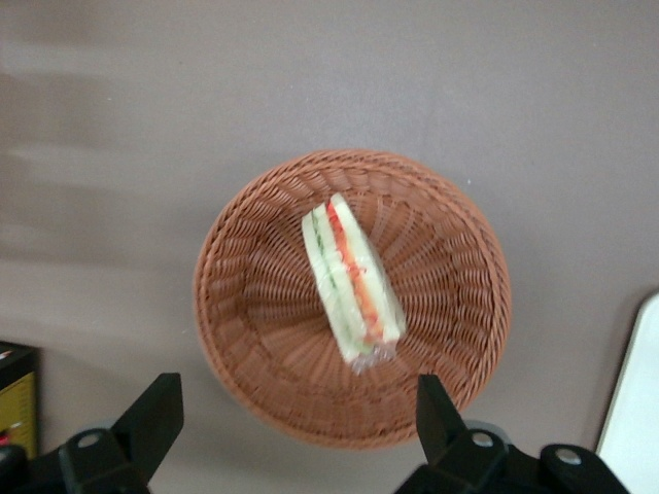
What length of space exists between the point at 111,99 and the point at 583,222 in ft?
1.585

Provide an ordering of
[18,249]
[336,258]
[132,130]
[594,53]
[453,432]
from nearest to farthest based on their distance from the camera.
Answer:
[453,432] → [336,258] → [594,53] → [132,130] → [18,249]

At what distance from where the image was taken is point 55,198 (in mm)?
423

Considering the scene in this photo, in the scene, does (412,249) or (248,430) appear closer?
(412,249)

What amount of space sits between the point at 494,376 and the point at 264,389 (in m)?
0.246

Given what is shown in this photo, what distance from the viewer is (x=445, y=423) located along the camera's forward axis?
0.113m

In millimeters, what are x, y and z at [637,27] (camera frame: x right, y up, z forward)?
(269, 198, 351)

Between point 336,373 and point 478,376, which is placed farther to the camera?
point 336,373

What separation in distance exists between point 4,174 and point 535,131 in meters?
0.543

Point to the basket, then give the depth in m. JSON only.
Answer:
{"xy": [237, 309], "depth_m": 0.414}

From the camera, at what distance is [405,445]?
0.455 m

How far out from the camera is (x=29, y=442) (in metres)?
0.473

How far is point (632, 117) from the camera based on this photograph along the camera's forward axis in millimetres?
367

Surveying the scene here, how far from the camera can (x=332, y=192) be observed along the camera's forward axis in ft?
1.270

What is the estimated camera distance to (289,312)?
0.415 meters

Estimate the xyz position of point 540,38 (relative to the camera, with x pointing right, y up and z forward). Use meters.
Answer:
(0.188, 0.193, 0.358)

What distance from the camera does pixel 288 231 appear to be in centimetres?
39.7

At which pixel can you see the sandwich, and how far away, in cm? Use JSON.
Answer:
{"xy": [351, 283], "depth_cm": 31.4}

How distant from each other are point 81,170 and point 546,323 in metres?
0.510
